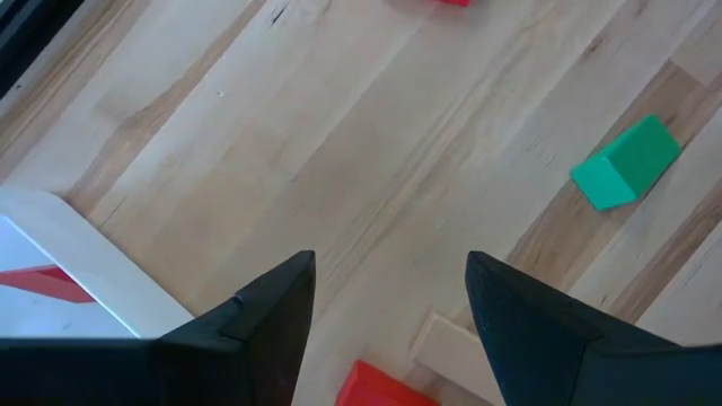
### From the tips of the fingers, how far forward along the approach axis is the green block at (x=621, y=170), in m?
Approximately 0.105m.

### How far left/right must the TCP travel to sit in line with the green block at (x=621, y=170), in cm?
Right 13.6cm.

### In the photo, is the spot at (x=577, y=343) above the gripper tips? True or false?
False.

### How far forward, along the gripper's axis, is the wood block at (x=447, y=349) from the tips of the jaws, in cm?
Approximately 8.7cm.

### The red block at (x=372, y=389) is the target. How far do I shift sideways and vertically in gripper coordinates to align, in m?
Left 0.005m and down 0.113m.

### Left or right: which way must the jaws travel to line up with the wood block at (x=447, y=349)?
Right.

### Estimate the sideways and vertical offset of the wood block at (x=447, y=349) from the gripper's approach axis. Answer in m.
Right 0.042m and down 0.106m.

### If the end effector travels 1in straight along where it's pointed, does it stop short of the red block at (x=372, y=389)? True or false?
True.

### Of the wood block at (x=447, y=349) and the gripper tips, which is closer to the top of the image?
The gripper tips.

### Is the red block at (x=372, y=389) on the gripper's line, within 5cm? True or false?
False.

